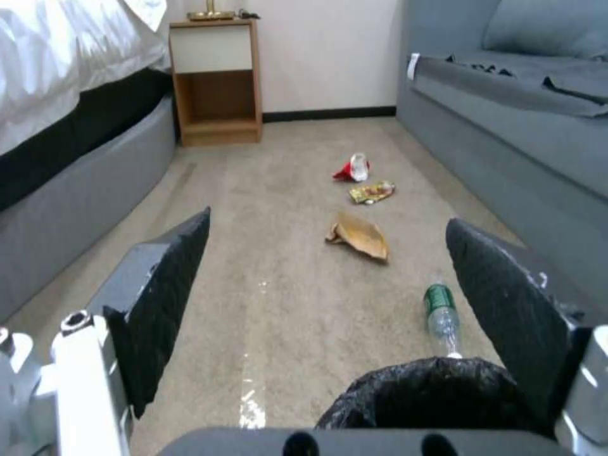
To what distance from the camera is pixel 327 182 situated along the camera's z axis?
3.957 feet

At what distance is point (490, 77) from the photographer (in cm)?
96.7

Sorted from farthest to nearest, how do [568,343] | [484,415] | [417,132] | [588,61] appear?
[417,132] > [588,61] > [484,415] > [568,343]

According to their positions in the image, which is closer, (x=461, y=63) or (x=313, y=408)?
(x=313, y=408)

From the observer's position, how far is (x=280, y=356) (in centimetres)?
60.1

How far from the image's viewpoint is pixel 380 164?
1335 millimetres

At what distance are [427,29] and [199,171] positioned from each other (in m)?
1.293

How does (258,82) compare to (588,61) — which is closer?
(588,61)

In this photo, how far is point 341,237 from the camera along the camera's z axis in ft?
2.898

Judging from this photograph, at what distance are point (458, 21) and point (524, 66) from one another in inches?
30.10

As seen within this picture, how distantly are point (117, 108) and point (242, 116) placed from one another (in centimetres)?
73.2

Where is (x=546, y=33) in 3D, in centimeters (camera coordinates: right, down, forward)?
(96.9, -57.9, 122.9)

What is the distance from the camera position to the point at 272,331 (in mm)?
651

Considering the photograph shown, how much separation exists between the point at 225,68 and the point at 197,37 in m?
0.157

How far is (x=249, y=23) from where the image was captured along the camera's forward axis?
1416mm

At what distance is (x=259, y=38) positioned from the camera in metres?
1.746

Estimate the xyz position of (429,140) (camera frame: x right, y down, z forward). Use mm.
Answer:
(581, -302, 1439)

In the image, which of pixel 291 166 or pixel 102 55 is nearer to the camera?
pixel 102 55

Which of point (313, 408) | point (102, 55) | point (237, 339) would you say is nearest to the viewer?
point (313, 408)

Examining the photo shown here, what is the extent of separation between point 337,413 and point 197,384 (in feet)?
1.425

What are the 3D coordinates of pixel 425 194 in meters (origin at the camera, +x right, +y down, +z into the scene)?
(0.438, -0.090, 1.114)

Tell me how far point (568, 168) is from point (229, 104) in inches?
61.51

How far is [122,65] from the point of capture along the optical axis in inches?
41.39
